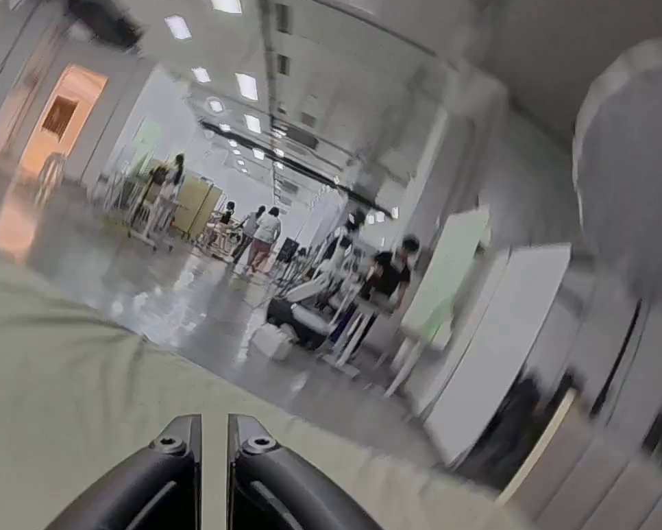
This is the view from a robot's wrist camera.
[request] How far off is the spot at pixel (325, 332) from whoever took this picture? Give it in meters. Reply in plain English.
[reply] It's roughly 3.99 metres from the lens.
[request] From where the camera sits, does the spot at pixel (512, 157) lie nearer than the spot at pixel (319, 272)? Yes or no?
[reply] no
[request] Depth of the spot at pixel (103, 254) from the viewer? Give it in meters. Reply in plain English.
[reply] It's about 3.39 metres away.
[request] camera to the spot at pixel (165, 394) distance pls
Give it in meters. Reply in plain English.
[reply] Its depth is about 0.68 metres.
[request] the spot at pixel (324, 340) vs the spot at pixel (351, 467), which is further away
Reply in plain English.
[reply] The more distant is the spot at pixel (324, 340).
